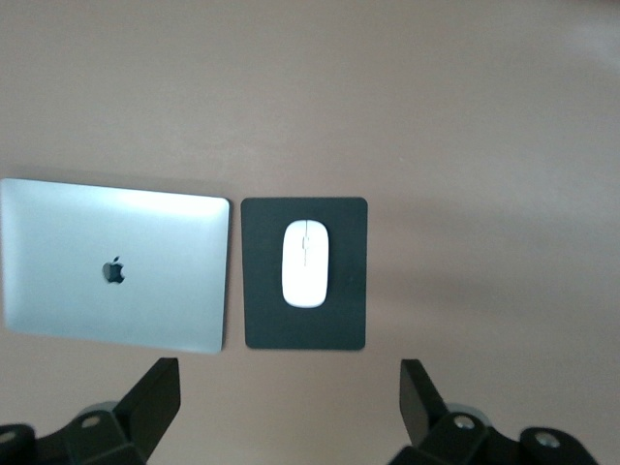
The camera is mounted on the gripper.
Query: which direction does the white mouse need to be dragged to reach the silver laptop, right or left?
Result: left
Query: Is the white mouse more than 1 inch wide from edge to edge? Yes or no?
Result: yes
